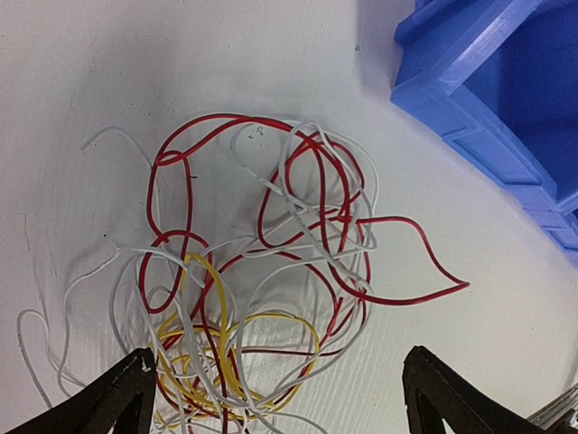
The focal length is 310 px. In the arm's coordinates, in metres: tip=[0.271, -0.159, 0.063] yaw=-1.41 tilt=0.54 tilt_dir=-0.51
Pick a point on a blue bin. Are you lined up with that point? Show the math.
Blue bin: pixel (489, 76)
Where the gripper would land: (237, 311)
Gap right in the image ≈ 0.205 m
Gap up in the image ≈ 0.163 m
Image right, in the arm's axes = (cos(yaw), sin(yaw)) = (cos(-1.41), sin(-1.41)) = (0.160, -0.987)
Image up, in the arm's axes = (-sin(yaw), cos(yaw)) = (0.987, 0.160)
Move = gap right · image right + gap up · image up = 0.205 · (0.160, -0.987) + 0.163 · (0.987, 0.160) = (0.194, -0.176) m
New position = tip + move = (0.271, -0.159) + (0.194, -0.176) = (0.465, -0.335) m
Length of the move = √(0.194² + (-0.176)²) = 0.262 m
Lined up (within 0.02 m)? 0.262 ≥ 0.02, so no
